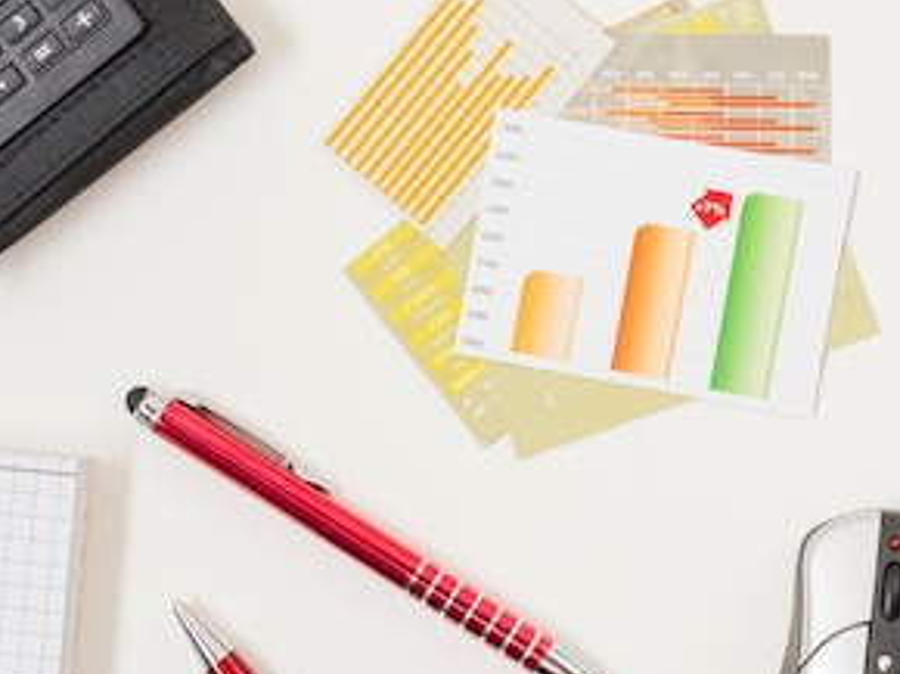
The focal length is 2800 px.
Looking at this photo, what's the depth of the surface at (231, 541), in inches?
27.2
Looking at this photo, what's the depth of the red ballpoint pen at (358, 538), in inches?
26.7
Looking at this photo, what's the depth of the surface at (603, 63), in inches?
27.2
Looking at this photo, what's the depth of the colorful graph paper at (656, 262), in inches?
27.2
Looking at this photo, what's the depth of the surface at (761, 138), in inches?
27.1
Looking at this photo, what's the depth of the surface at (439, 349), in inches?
27.1
